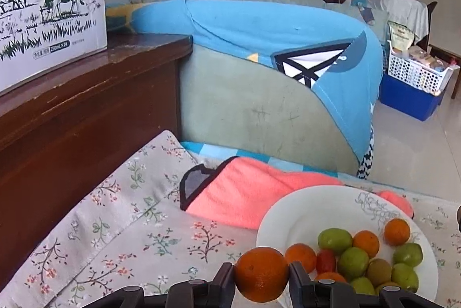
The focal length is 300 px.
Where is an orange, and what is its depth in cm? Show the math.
Pixel: (262, 268)
Opposite edges: (261, 246), (261, 302)
Size in the image = 302 - 246 = 56 px
Physical size ≈ 2.8 cm
Depth = focal length × physical size / size in the image = 300 × 2.8 / 56 = 15.0 cm
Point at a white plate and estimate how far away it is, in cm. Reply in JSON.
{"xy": [298, 217], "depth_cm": 33.5}
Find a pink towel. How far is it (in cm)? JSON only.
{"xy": [244, 190], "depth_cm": 35.3}
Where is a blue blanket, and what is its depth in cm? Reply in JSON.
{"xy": [329, 51], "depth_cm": 36.3}
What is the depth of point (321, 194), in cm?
36.1
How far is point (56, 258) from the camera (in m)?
0.244
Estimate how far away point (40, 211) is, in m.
0.248
